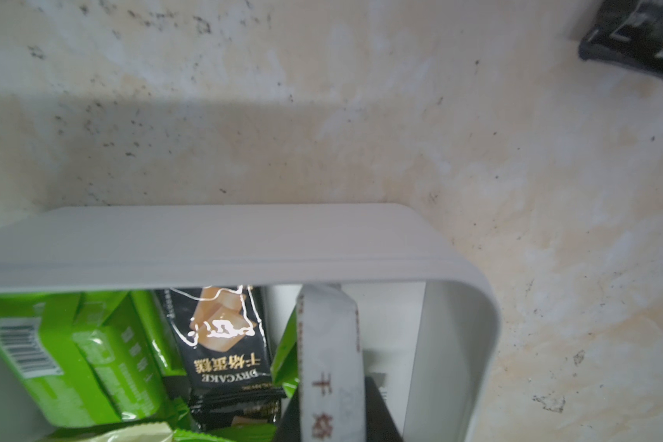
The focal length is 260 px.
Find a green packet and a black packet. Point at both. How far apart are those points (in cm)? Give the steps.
Green packet: pixel (157, 331), depth ~ 11.9 cm
Black packet: pixel (219, 331), depth ~ 12.0 cm
Gap in the image plane ~ 2.8 cm
Depth gap = 12.0 - 11.9 = 0.1 cm
Distance = sqrt(gap in the image plane**2 + depth gap**2) = sqrt(2.8**2 + 0.1**2) = 2.8 cm
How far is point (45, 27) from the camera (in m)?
0.091
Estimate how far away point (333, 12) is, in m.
0.094
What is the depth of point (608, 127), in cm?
11.5
